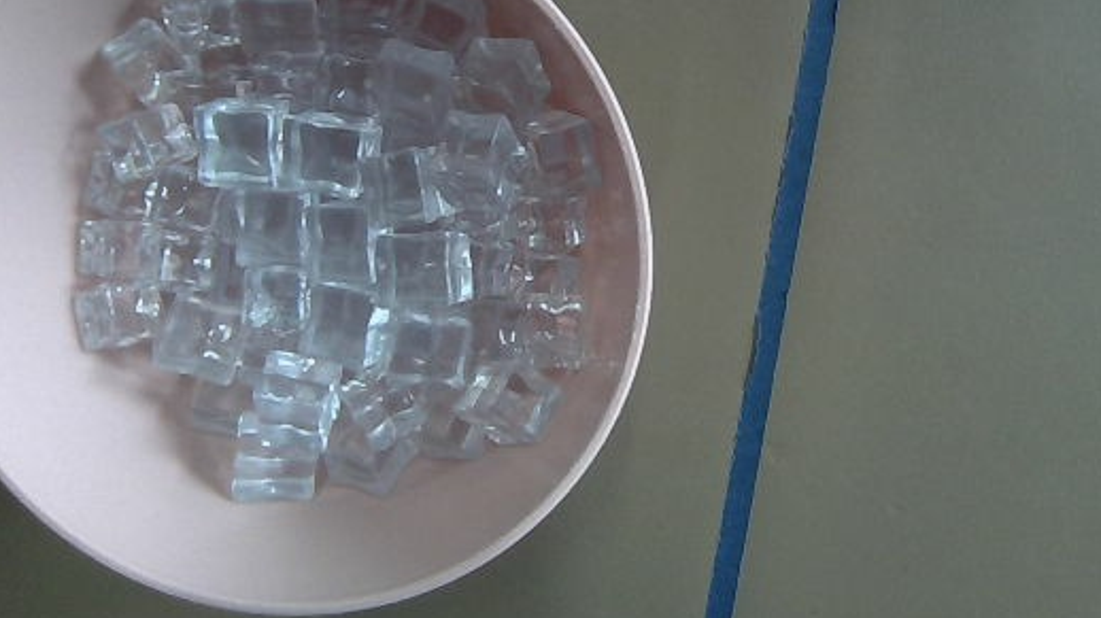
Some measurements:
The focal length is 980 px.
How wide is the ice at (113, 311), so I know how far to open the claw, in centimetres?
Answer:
2.5 centimetres
